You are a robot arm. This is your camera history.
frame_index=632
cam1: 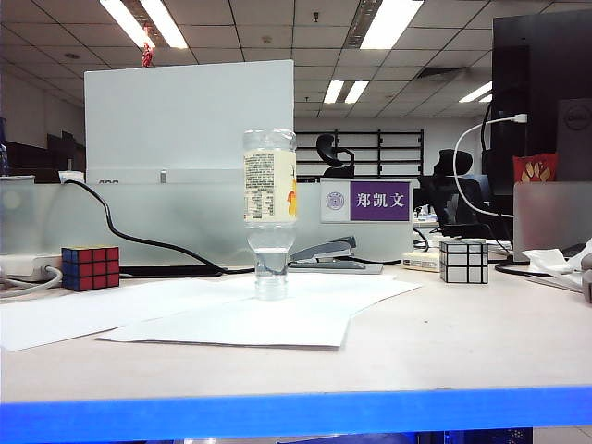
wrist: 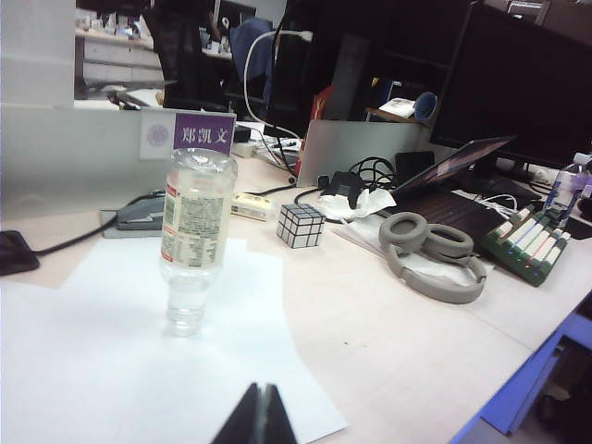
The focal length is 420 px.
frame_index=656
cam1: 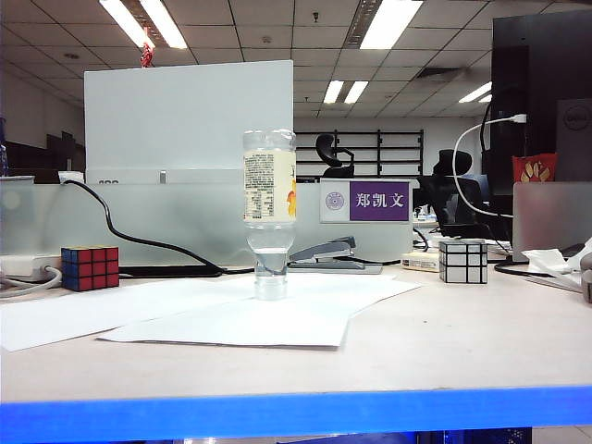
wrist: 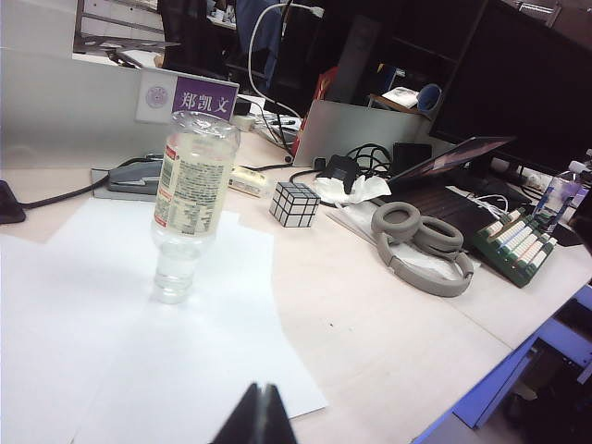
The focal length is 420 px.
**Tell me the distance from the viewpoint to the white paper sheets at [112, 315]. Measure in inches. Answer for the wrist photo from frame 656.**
16.3 inches

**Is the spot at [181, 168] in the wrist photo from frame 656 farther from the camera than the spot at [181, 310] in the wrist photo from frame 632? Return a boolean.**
false

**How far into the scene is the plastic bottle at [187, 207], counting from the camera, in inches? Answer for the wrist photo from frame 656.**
15.3 inches

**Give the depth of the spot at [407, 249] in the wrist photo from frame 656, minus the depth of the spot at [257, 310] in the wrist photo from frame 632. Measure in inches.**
9.2 inches

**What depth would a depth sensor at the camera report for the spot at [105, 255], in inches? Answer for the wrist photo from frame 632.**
22.5 inches

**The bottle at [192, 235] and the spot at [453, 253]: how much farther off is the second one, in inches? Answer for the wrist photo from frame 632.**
14.3 inches

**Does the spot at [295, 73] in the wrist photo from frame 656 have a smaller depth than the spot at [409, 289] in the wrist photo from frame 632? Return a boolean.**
false

